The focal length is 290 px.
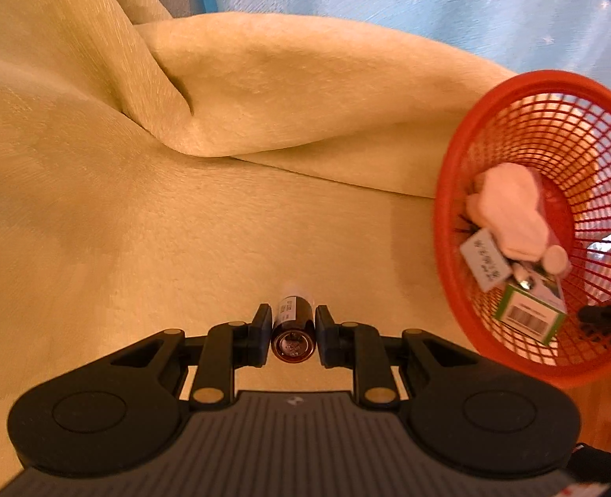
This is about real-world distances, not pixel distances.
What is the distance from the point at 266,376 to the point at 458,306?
169 mm

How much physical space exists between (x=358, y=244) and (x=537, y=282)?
0.18 m

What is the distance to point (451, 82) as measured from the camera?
191mm

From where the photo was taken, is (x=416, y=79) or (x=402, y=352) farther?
(x=416, y=79)

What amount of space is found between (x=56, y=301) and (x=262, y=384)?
0.723 ft

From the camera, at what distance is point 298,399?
6.2 centimetres

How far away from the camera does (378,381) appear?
6.8 centimetres

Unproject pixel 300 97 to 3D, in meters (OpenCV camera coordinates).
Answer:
(-0.003, -0.128, 0.223)

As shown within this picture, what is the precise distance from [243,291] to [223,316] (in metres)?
0.03

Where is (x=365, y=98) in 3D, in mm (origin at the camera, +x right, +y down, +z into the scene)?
(50, -124, 214)

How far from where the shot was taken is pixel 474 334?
176 millimetres

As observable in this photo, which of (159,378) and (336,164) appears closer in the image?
(159,378)

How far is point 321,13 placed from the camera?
23.6 cm

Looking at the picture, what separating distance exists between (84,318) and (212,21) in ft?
0.99

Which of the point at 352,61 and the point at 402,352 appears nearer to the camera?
the point at 402,352

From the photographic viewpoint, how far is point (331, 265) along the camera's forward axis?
0.938 ft

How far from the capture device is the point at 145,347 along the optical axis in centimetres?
8.1

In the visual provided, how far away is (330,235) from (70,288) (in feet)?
0.91

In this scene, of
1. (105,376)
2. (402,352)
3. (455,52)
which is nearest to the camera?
(105,376)

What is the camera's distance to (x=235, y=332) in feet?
0.33

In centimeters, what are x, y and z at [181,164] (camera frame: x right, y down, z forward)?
(-14.2, -9.7, 30.4)

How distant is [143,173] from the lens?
27.7cm

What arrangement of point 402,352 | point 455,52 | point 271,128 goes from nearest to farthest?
point 402,352
point 455,52
point 271,128
